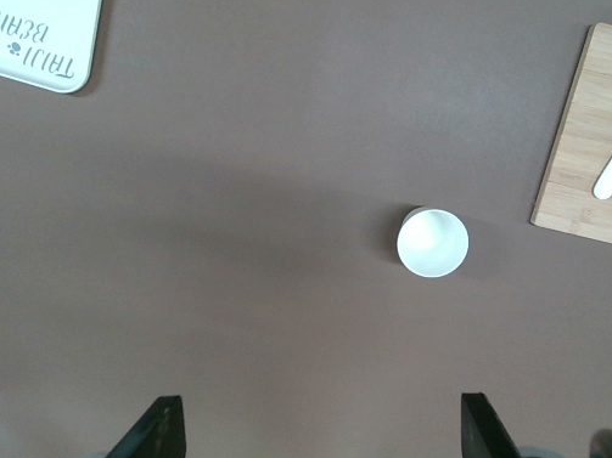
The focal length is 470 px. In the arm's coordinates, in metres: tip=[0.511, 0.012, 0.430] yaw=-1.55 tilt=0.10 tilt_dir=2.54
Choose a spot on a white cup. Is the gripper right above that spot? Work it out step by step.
White cup: at (432, 243)
Going straight down, the gripper lands at: (360, 211)
Error right in the picture ~ 0.089 m
Error up in the picture ~ -0.039 m
Picture right, in the arm's axes = (cos(yaw), sin(yaw)) = (cos(-1.55), sin(-1.55)) = (0.021, -1.000)
Picture up, in the arm's axes = (-sin(yaw), cos(yaw)) = (1.000, 0.021)
Move = error right * picture right + error up * picture up = 0.089 * (0.021, -1.000) + (-0.039) * (1.000, 0.021) = (-0.037, -0.090) m
New position = tip + move = (0.511, 0.012) + (-0.037, -0.090) = (0.474, -0.078) m
Length of the move = sqrt((-0.037)**2 + (-0.090)**2) = 0.097 m
Lined up (within 0.02 m)? 0.097 >= 0.02, so no
